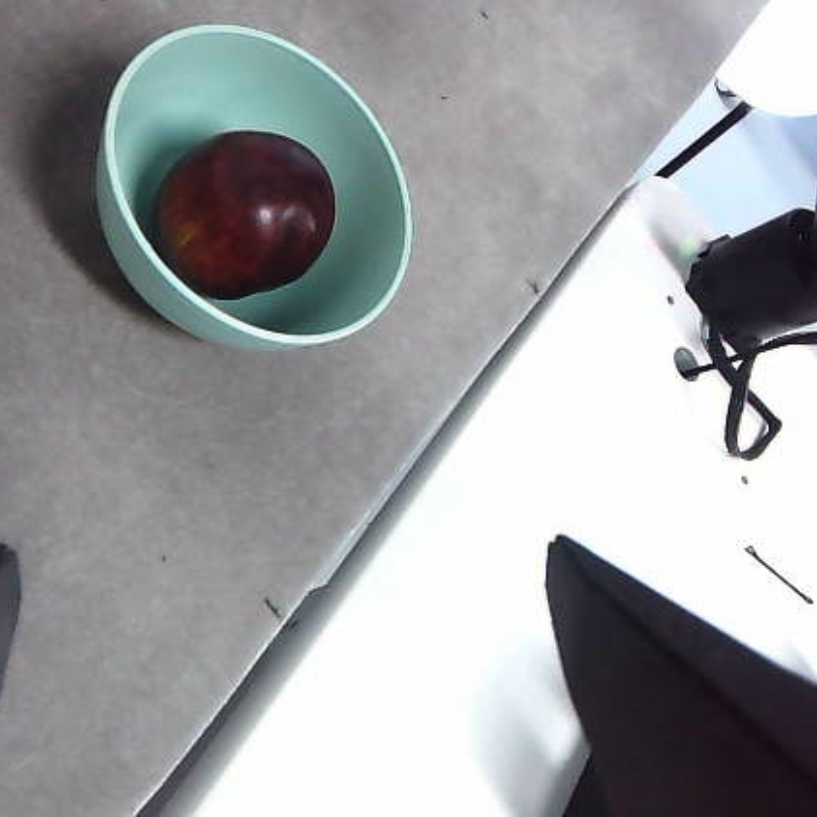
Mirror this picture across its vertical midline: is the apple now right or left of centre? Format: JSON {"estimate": "right"}
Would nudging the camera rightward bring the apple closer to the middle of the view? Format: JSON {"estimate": "no"}
